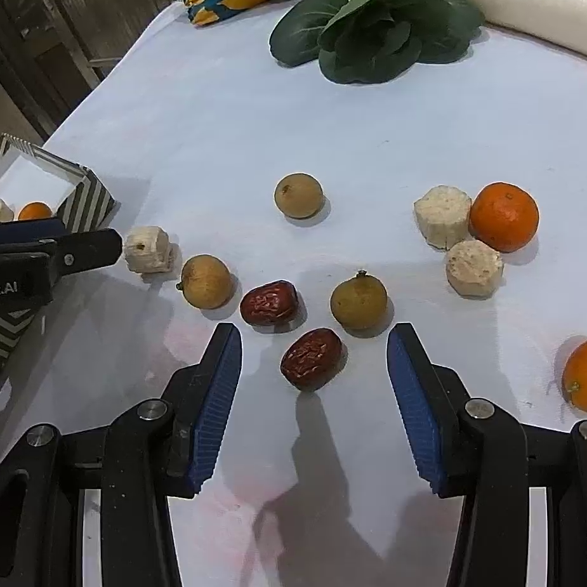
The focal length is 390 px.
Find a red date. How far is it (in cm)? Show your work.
Position in the image: (313, 358)
Opposite edges: (288, 381), (340, 338)
Apparent size = √((340 − 288)² + (381 − 338)²) = 67 px
Physical size ≈ 2.9 cm
Depth = focal length × physical size ÷ apparent size = 390 × 2.9 ÷ 67 = 16.9 cm
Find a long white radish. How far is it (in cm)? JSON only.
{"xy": [584, 23], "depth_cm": 22.0}
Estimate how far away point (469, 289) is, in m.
0.165
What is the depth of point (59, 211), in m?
0.218
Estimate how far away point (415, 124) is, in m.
0.239
